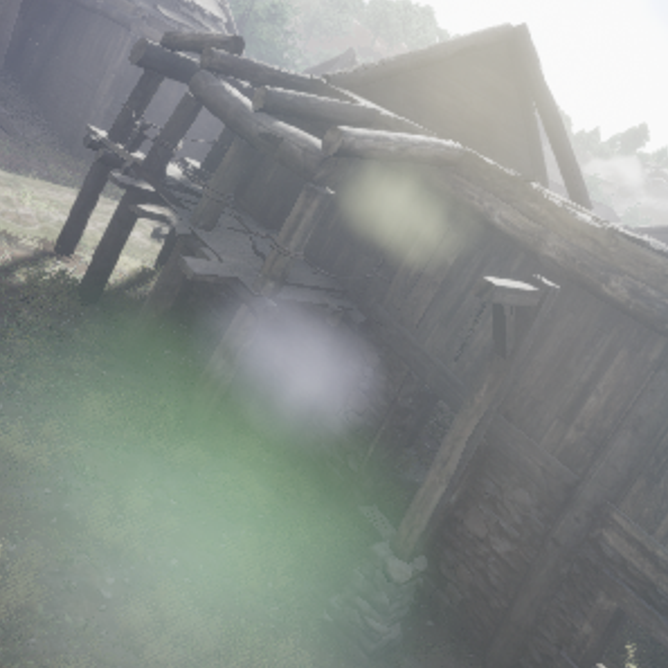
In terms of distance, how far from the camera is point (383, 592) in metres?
8.47

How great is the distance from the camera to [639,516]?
27.9ft

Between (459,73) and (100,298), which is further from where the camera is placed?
(459,73)

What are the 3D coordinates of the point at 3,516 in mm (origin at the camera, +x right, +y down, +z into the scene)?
(-3643, 1967, 8288)

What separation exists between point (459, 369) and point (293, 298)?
2748mm

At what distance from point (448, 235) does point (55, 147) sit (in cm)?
1793

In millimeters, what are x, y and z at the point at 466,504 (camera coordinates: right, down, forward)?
(1853, 2315, 10142)

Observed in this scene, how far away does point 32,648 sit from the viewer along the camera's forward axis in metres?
6.95

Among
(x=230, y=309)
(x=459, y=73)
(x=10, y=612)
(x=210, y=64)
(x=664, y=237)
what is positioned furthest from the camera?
(x=664, y=237)

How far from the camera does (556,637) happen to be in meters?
8.99

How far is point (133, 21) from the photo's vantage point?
23821mm

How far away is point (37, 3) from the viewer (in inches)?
1094

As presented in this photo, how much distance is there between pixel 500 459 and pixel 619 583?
212cm

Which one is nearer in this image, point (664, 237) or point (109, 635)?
point (109, 635)

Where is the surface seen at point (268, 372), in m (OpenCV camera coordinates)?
(-1.20, 0.65, 13.60)

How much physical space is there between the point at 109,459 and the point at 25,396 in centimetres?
165

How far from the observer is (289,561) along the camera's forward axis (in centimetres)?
944

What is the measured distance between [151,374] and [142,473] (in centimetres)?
298

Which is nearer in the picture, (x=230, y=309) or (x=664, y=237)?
(x=230, y=309)

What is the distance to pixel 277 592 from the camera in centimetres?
895

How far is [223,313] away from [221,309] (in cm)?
14

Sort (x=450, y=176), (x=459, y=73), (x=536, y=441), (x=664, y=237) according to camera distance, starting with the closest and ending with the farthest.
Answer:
(x=536, y=441) → (x=450, y=176) → (x=459, y=73) → (x=664, y=237)

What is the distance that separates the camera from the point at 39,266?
1412 centimetres
